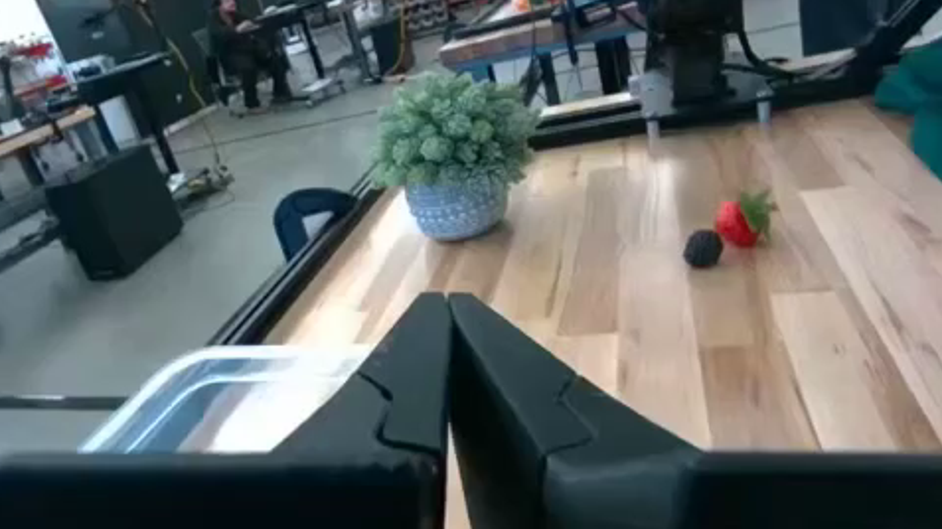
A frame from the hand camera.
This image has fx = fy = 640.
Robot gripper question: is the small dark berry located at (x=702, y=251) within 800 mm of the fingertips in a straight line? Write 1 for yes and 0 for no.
1
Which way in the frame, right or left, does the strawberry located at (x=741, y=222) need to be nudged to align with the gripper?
left
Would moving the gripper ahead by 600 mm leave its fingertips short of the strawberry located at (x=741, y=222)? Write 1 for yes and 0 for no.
0
